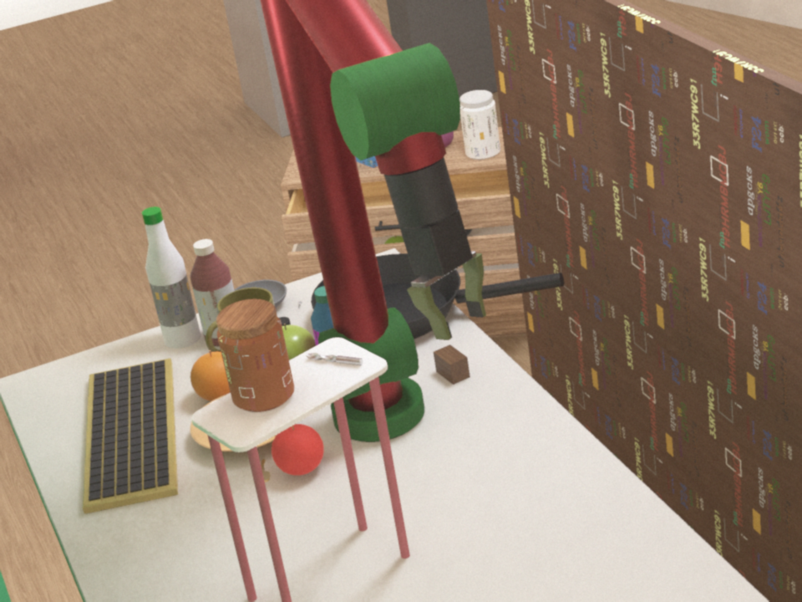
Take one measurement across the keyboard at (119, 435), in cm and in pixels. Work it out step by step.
Physical size ≈ 13.2 cm
Edges: (86, 437), (175, 433)
Size in the image = sqrt((175 - 86)^2 + (437 - 433)^2) = 89 px
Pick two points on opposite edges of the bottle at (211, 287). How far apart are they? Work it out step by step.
Physical size ≈ 6.0 cm
Edges: (194, 292), (231, 283)
Size in the image = sqrt((231 - 194)^2 + (292 - 283)^2) = 38 px
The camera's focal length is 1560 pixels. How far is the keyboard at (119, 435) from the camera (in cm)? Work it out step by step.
Distance = focal length * physical size / size in the image = 1560 * 13.2 / 89 = 231.4 cm
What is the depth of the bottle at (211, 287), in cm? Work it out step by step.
Distance = focal length * physical size / size in the image = 1560 * 6.0 / 38 = 246.3 cm
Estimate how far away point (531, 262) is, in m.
2.763
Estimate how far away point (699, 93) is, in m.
2.039
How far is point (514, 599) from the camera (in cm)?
185.6
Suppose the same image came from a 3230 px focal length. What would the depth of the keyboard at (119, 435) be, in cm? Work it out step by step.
Distance = focal length * physical size / size in the image = 3230 * 13.2 / 89 = 479.1 cm
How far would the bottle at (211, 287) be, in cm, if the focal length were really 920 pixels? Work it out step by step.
Distance = focal length * physical size / size in the image = 920 * 6.0 / 38 = 145.3 cm
